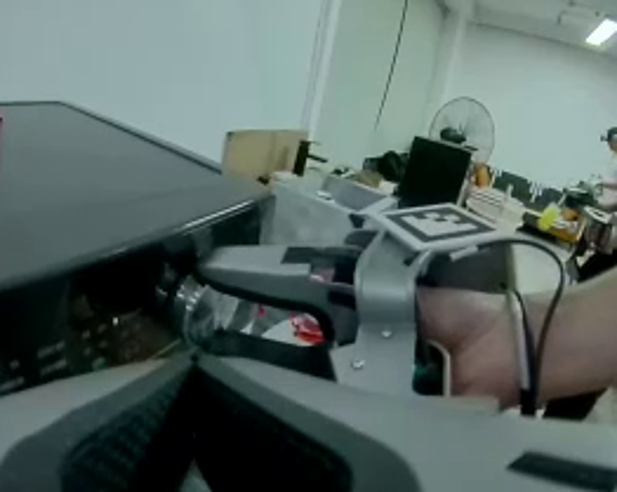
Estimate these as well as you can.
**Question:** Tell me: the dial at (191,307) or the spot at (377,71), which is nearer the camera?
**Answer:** the dial at (191,307)

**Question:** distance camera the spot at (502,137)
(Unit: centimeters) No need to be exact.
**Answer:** 466 centimeters

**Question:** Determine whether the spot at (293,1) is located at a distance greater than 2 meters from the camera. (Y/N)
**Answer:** N

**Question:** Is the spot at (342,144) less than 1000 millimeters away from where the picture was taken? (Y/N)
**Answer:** N

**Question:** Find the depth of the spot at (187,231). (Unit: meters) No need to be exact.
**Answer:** 0.21 meters

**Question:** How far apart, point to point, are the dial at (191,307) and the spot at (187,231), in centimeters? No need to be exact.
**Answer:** 5 centimeters

